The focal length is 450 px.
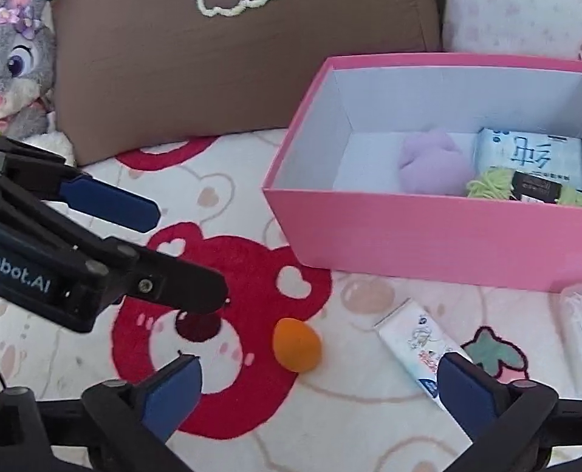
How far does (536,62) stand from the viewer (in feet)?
1.213

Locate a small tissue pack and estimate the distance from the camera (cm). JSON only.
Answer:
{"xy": [414, 336], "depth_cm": 33.9}

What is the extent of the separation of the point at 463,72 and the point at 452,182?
0.114m

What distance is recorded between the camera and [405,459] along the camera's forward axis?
0.965 ft

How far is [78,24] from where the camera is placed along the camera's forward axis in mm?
599

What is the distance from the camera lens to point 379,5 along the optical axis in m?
0.419

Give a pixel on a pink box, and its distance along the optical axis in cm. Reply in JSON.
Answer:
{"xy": [444, 239], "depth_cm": 33.2}

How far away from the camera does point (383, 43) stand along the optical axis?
0.443 meters

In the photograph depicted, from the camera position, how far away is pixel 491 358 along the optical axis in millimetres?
320

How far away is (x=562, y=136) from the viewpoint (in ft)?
1.370

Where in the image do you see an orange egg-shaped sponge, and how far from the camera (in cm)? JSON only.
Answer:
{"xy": [297, 344], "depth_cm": 36.1}

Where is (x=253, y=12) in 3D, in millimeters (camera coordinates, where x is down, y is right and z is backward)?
(-250, -44, -466)

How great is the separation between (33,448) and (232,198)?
46.4cm

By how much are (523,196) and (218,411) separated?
0.302 meters

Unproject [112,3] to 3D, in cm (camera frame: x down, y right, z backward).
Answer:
(-33.4, -25.8, -55.5)

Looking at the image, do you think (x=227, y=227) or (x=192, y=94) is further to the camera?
(x=192, y=94)

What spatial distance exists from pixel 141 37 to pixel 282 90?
21.5 centimetres

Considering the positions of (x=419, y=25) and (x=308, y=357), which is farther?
(x=419, y=25)

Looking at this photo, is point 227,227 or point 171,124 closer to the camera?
point 227,227

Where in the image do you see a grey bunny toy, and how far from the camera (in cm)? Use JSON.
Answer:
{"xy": [0, 70], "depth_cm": 55.7}

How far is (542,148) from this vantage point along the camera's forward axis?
15.86 inches

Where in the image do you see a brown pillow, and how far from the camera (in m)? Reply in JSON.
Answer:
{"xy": [249, 20], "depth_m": 0.473}
